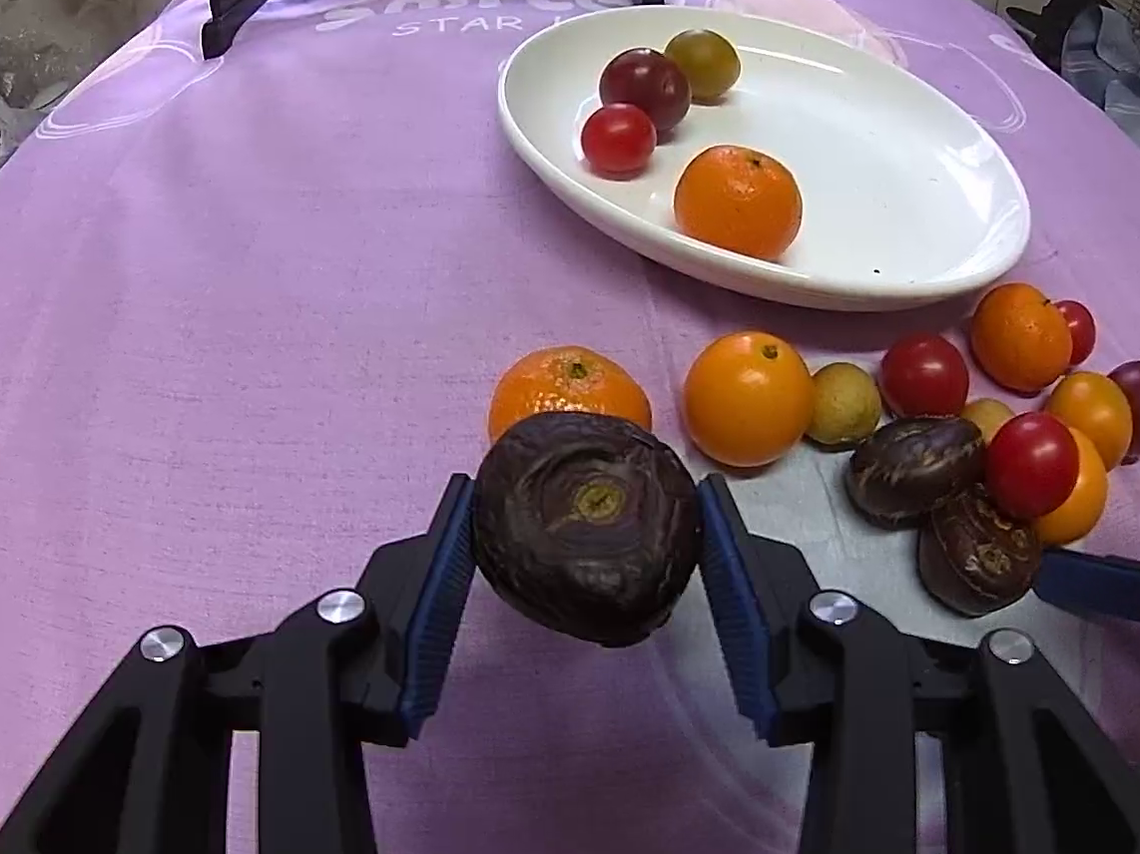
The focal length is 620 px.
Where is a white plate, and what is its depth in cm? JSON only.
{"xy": [918, 213], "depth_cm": 25.8}
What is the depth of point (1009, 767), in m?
0.043
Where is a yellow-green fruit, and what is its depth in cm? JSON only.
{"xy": [846, 415], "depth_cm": 16.8}
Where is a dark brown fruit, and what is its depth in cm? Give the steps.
Location: (585, 510)
Endpoints: (479, 470), (690, 575)
Span in pixels = √((690 − 479)² + (575 − 470)²) = 236 px
True span ≈ 4.3 cm
Distance from the camera = focal length × true span / span in pixels = 620 × 4.3 / 236 = 11.3 cm
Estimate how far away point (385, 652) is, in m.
0.072
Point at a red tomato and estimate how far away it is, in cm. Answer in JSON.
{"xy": [1034, 460], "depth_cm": 13.0}
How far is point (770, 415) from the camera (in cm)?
15.6
